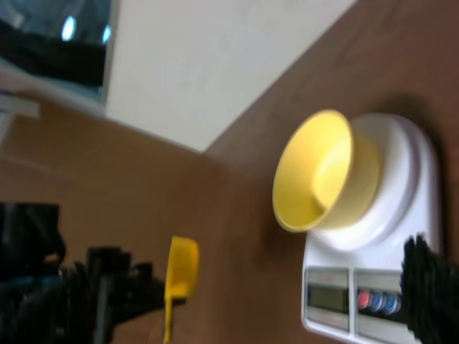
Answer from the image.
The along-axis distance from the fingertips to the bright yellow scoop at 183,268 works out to 17.6 centimetres.
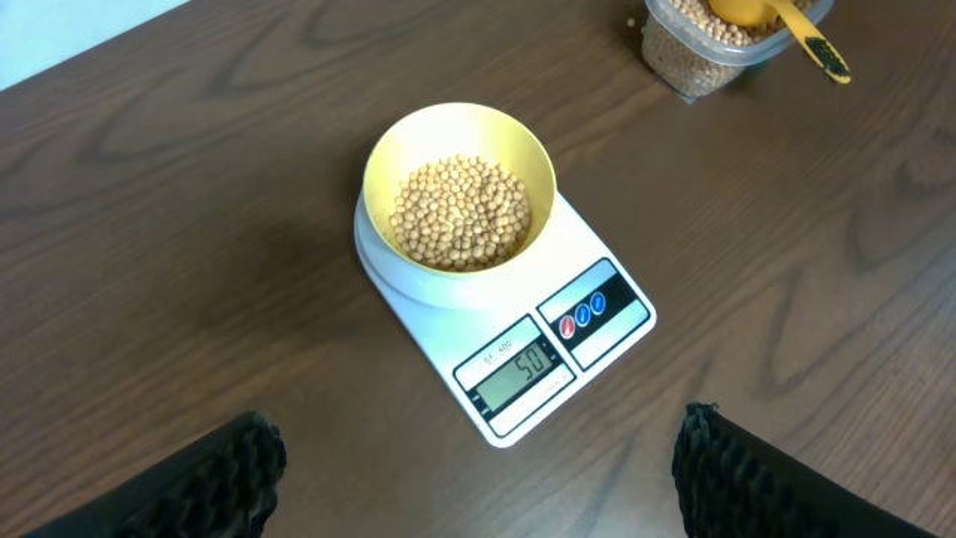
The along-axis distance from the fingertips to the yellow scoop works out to 30.8 centimetres.
